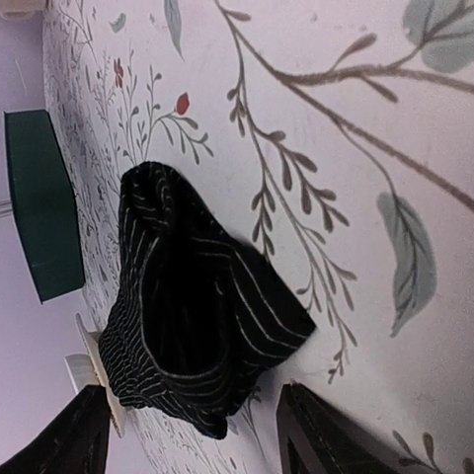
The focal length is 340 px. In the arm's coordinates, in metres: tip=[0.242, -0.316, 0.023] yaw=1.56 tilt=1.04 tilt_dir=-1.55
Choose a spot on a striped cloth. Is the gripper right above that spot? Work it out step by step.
Striped cloth: pixel (203, 318)
Spot straight below the gripper: (264, 367)
Gap right in the picture ≈ -0.010 m
Gap up in the picture ≈ 0.024 m
Picture right, in the arm's axes = (cos(yaw), sin(yaw)) = (cos(1.56), sin(1.56)) = (0.011, 1.000)
Picture up, in the arm's axes = (-sin(yaw), cos(yaw)) = (-1.000, 0.011)
Move = gap right × picture right + gap up × picture up = -0.010 × (0.011, 1.000) + 0.024 × (-1.000, 0.011) = (-0.024, -0.010) m
Target = tip + move = (0.242, -0.316) + (-0.024, -0.010) = (0.218, -0.326) m
Distance to move = √((-0.024)² + (-0.010)²) = 0.026 m
Lined up (within 0.02 m)? 0.026 ≥ 0.02, so no
